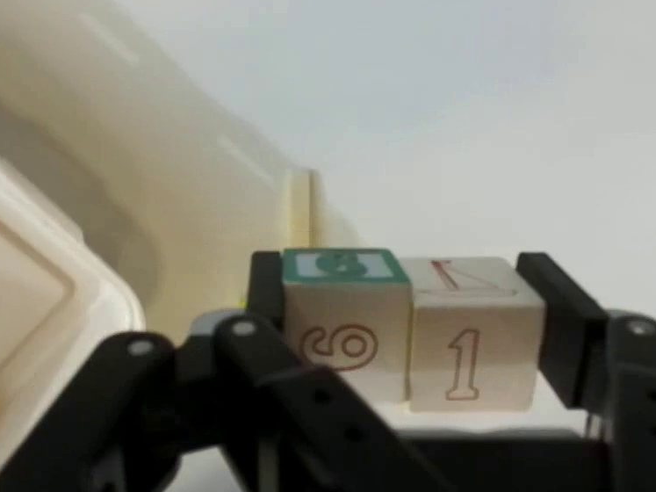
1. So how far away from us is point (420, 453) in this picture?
9.0 centimetres
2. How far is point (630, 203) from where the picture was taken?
33.2 centimetres
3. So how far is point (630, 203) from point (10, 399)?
33.0 centimetres
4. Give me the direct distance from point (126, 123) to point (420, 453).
25.1 centimetres
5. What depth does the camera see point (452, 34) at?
30.0 centimetres
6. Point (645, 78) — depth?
31.3 centimetres
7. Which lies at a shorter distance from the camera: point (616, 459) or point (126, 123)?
point (616, 459)
